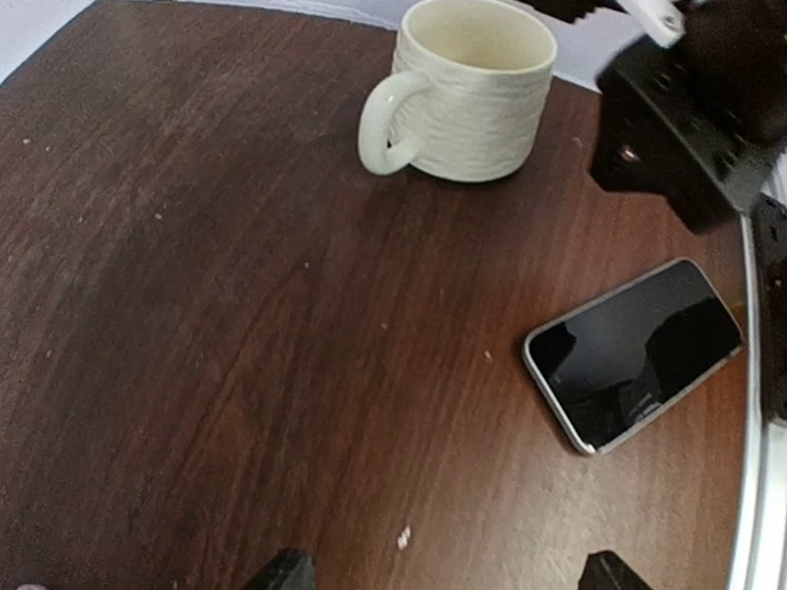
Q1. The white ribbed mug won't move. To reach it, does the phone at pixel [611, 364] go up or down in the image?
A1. Up.

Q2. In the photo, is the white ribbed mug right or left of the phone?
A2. Left.

